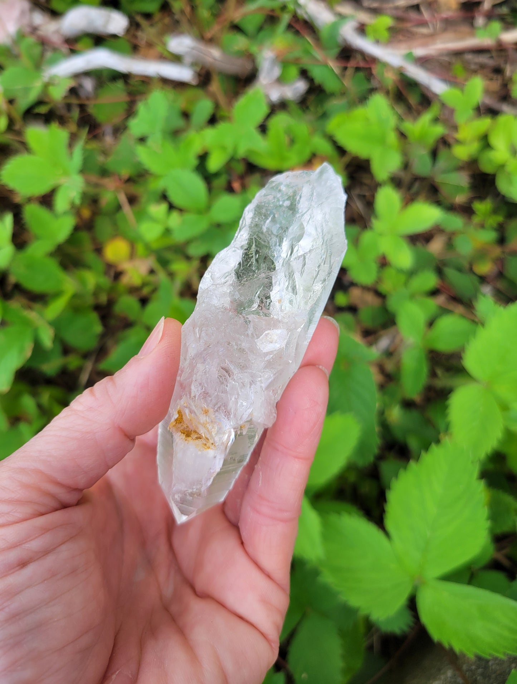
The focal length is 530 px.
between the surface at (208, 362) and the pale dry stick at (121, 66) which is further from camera Probably the pale dry stick at (121, 66).
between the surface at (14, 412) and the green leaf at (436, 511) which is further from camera Probably the surface at (14, 412).
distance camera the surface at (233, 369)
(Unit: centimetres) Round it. Approximately 17 cm.
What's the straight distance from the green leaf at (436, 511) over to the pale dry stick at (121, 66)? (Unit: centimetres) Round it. Close to 26 cm.
